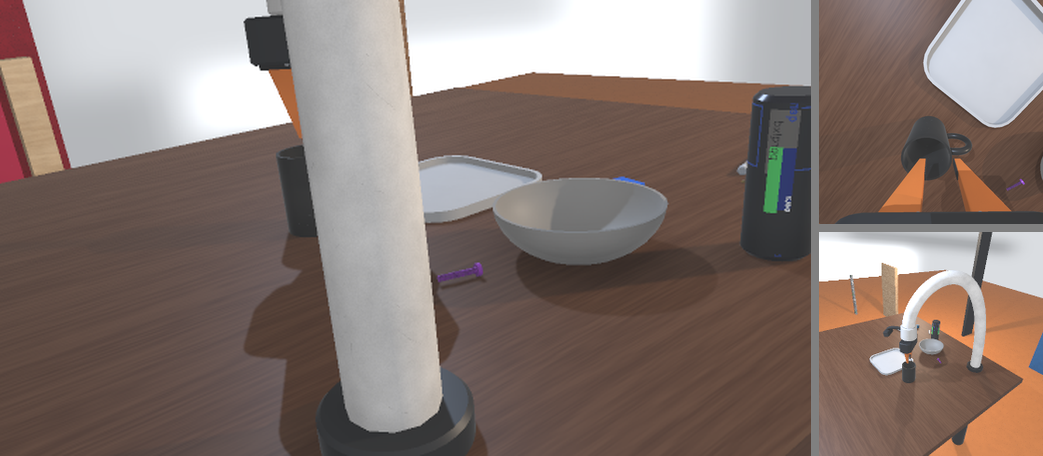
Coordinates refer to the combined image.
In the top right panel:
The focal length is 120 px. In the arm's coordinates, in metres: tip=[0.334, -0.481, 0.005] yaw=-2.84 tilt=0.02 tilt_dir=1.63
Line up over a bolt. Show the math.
Bolt: pixel (1015, 184)
Spot straight below the gripper: (937, 130)
Error right in the image ~ 0.176 m
Error up in the image ~ -0.124 m
Image right, in the arm's axes = (cos(yaw), sin(yaw)) = (cos(-2.84), sin(-2.84)) = (-0.955, -0.297)
Image up, in the arm's axes = (-sin(yaw), cos(yaw)) = (0.297, -0.955)
Move = error right * image right + error up * image up = 0.176 * (-0.955, -0.297) + (-0.124) * (0.297, -0.955) = (-0.205, 0.066) m
New position = tip + move = (0.334, -0.481) + (-0.205, 0.066) = (0.129, -0.415) m
Distance to move = sqrt((-0.205)**2 + 0.066**2) = 0.215 m
Lined up before the move (within 0.02 m)? 0.215 >= 0.02, so no
